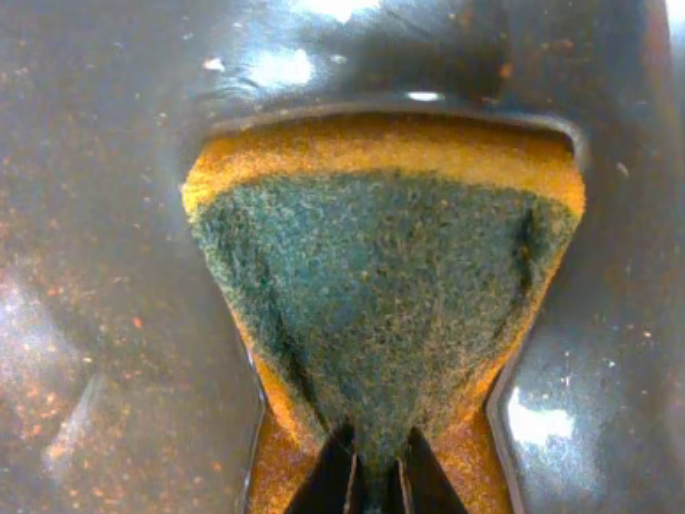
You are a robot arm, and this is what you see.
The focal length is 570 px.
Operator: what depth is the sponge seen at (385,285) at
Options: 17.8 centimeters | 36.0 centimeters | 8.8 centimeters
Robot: 8.8 centimeters
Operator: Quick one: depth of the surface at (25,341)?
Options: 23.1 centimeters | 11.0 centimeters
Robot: 11.0 centimeters
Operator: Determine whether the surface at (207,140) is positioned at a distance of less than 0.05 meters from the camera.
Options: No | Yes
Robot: No
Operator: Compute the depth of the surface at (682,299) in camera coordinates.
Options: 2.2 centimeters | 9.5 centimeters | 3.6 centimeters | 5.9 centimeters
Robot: 9.5 centimeters
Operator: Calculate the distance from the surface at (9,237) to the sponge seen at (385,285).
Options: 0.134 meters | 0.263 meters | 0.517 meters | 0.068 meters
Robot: 0.068 meters
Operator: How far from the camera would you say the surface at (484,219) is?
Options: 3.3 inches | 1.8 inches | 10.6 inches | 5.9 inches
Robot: 3.3 inches
